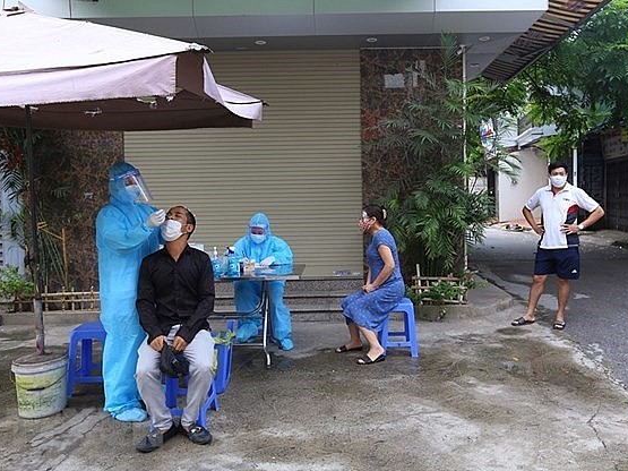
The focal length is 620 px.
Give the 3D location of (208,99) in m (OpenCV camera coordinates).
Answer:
(-0.67, -0.87, 3.93)

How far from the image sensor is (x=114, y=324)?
13.9 ft

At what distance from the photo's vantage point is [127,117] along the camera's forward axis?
5.44 metres

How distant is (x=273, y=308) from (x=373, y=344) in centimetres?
107

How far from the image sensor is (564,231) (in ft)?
21.8

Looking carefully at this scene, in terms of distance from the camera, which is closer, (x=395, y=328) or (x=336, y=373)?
(x=336, y=373)

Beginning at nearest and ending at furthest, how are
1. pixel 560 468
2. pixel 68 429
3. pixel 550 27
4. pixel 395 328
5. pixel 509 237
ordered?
pixel 560 468
pixel 68 429
pixel 395 328
pixel 550 27
pixel 509 237

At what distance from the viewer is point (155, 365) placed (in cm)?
390

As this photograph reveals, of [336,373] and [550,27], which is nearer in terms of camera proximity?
[336,373]

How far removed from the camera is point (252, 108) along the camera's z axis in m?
5.17

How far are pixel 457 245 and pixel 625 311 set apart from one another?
7.66 ft

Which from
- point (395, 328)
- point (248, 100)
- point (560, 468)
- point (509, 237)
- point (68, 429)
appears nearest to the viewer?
point (560, 468)

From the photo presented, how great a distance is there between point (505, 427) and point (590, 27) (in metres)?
7.86

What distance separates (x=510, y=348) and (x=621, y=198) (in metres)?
15.3

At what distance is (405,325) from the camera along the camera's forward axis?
6.01 meters

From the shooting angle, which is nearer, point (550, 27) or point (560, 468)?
point (560, 468)

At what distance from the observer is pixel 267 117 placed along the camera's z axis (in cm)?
795

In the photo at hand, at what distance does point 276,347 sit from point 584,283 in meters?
5.84

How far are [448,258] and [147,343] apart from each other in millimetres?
4309

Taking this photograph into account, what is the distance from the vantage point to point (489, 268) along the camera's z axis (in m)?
11.9

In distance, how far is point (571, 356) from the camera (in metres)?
5.78

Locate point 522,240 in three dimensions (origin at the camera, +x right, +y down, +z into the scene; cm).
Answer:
(629, 15, 1860)

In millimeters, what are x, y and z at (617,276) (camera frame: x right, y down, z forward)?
(5137, 700, 10408)
